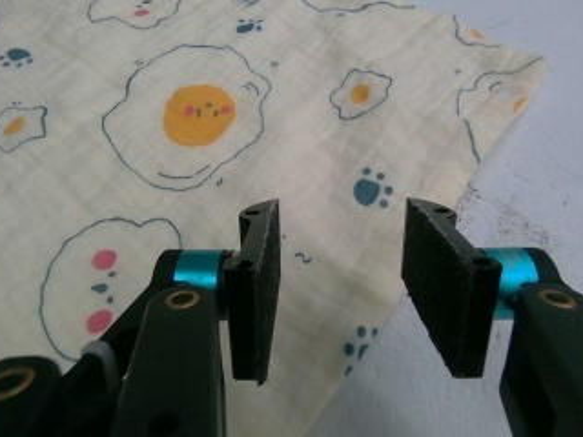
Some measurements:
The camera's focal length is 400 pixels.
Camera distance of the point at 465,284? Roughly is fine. 3 in
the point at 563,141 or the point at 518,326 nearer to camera the point at 518,326
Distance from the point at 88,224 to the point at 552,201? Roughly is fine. 7 in
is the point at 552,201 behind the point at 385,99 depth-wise no
